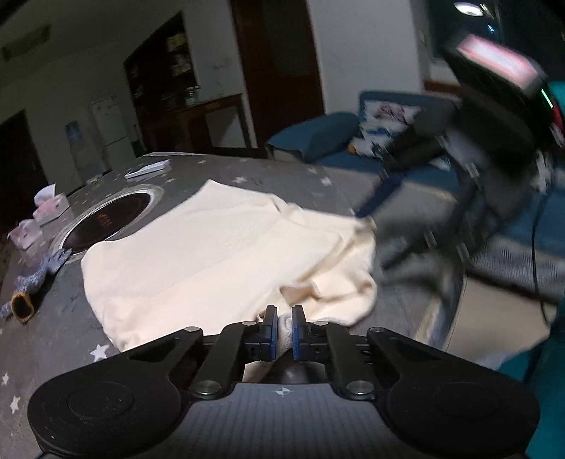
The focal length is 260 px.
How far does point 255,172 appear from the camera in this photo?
49.8cm

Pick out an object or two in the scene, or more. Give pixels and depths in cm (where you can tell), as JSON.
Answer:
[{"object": "grey star-print worktop", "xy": [53, 318]}, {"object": "round dark inset", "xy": [113, 215], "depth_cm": 48.3}]

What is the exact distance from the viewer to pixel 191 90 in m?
2.470

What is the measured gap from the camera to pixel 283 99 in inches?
87.14

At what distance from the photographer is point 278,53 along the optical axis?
1934mm

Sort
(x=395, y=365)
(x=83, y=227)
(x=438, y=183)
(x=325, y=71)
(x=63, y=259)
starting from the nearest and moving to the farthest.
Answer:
(x=395, y=365) → (x=63, y=259) → (x=83, y=227) → (x=438, y=183) → (x=325, y=71)

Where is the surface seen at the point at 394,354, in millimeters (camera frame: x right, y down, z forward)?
(34, 33, 72)

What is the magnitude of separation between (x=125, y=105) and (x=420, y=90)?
4.737 metres

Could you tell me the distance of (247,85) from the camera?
7.238 feet

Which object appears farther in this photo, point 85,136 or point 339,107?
point 85,136

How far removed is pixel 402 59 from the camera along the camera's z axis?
1.276 m

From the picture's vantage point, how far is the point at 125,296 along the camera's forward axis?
238 millimetres

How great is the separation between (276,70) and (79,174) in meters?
3.810

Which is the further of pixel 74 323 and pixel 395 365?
pixel 74 323

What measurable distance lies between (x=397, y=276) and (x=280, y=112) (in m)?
2.510

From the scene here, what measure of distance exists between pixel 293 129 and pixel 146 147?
12.400 ft

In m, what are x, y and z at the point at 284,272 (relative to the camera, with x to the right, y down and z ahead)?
(0.000, 0.021, 0.226)

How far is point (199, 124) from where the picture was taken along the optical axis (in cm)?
295.6
